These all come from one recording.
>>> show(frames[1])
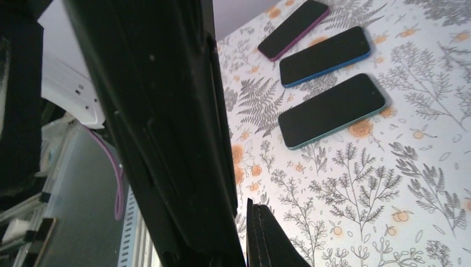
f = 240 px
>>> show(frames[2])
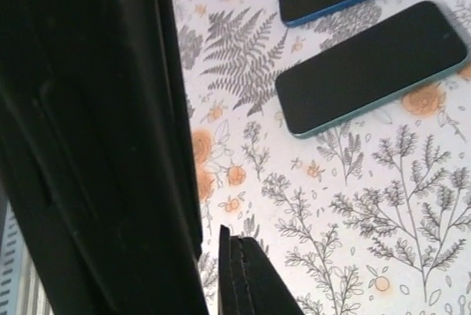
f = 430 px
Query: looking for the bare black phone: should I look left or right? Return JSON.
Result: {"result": "right"}
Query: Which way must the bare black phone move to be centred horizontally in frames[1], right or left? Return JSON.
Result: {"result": "left"}
